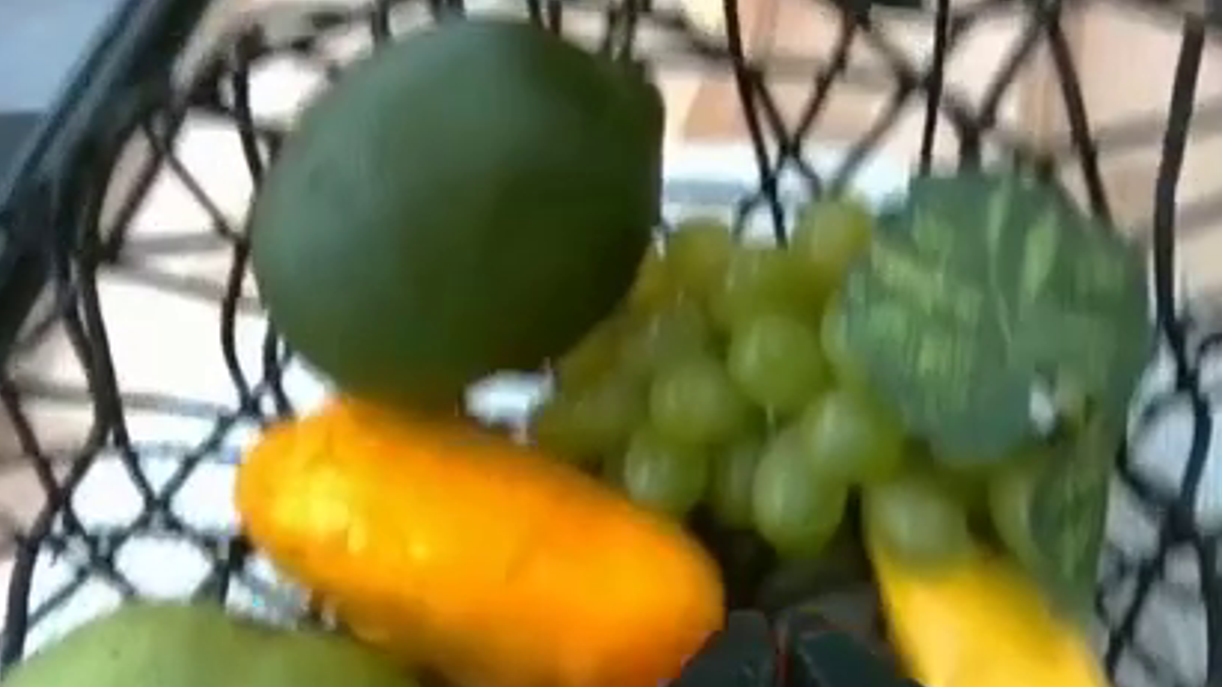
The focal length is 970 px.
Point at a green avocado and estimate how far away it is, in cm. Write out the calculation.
Position in the image: (459, 191)
Edges: (380, 399), (530, 26)
Size in pixels = sqrt((530 - 380)**2 + (399 - 26)**2) = 402 px
Real size ~ 7.1 cm
Depth = focal length * real size / size in pixels = 970 * 7.1 / 402 = 17.1 cm
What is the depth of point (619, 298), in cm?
18.6
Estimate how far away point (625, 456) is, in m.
0.189
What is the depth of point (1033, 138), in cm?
28.2
